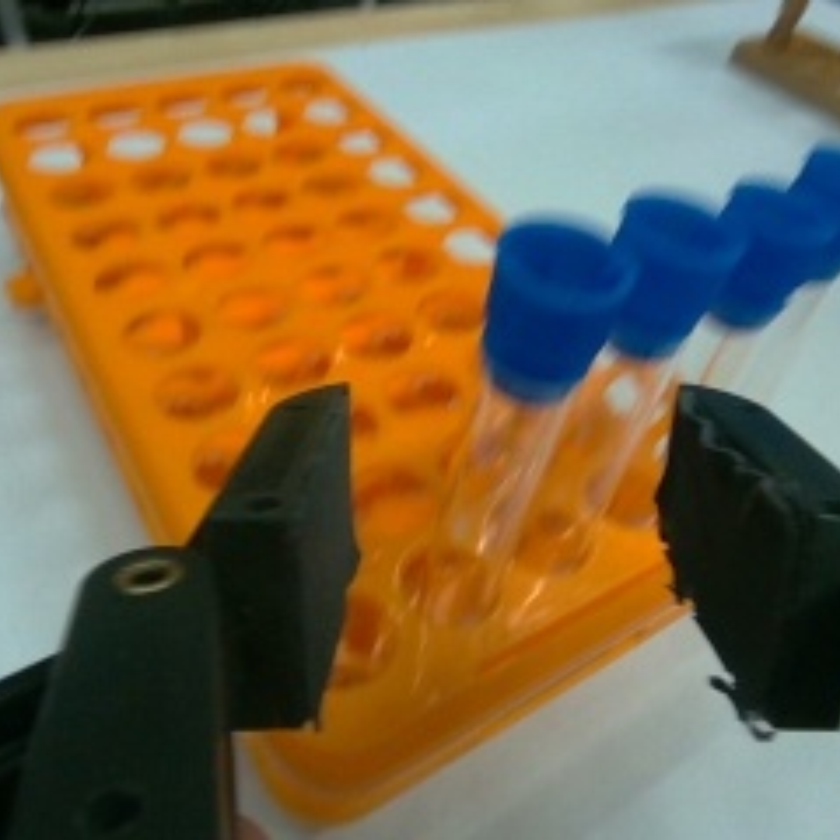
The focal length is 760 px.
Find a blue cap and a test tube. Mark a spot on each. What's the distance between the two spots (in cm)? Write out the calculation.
Blue cap: pixel (561, 278), depth ≈ 9.2 cm
Test tube: pixel (684, 250), depth ≈ 9.6 cm
Difference across the image ≈ 1.7 cm
Depth difference = 9.6 - 9.2 = 0.4 cm
Total distance = sqrt(difference across the image^2 + depth difference^2) = sqrt(1.7^2 + 0.4^2) = 1.7 cm
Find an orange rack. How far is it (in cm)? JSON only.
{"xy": [257, 246], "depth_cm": 20.8}
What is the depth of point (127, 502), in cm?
20.4
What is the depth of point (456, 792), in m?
0.162
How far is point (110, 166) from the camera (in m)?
0.228
